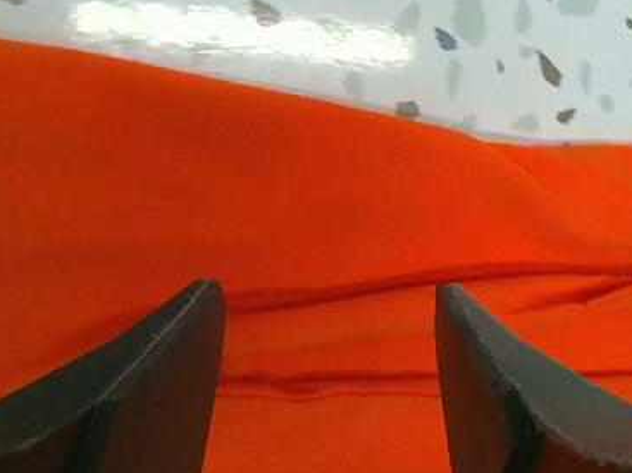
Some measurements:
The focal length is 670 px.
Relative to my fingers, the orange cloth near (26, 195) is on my left.
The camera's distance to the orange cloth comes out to 20 cm.
